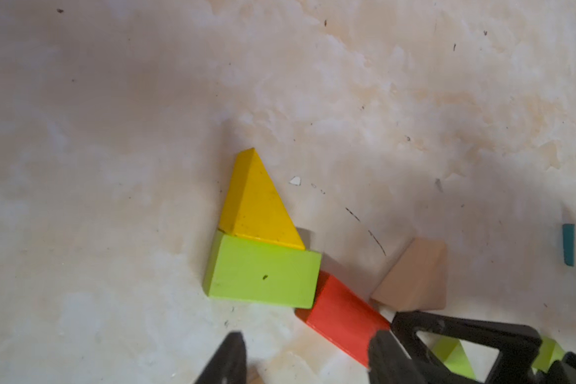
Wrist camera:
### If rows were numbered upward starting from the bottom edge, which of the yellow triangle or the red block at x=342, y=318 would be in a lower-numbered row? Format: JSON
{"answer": "the red block"}

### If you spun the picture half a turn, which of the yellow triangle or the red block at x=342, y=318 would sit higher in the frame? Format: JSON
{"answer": "the red block"}

